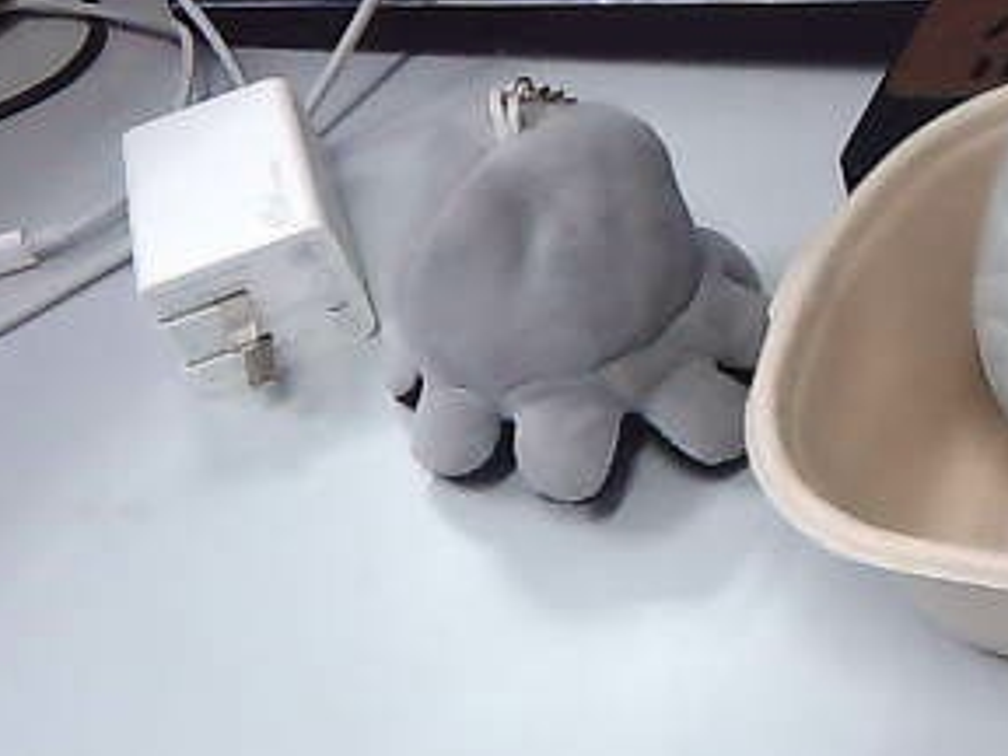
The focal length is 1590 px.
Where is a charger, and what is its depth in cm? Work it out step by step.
Position in the image: (243, 246)
Edge pixels: (136, 277), (337, 204)
Size in the image = √((337 − 136)² + (277 − 204)²) = 214 px
Real size ≈ 4.5 cm
Depth = focal length × real size ÷ size in the image = 1590 × 4.5 ÷ 214 = 33.4 cm
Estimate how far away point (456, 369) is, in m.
0.296
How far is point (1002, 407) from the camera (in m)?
0.269
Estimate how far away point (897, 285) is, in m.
0.282
